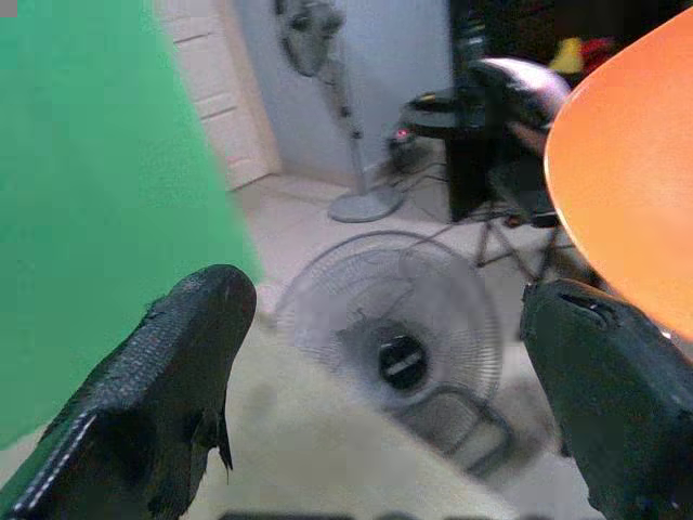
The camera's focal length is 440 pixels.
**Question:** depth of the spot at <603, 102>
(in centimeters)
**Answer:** approx. 25.0 cm

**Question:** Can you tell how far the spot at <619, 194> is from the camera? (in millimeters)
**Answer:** approx. 230 mm

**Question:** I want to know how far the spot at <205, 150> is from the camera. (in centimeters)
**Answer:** approx. 32.3 cm

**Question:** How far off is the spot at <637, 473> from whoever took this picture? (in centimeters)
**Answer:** approx. 6.5 cm

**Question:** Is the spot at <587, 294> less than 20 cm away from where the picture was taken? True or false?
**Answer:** true

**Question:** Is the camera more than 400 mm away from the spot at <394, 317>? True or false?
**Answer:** true

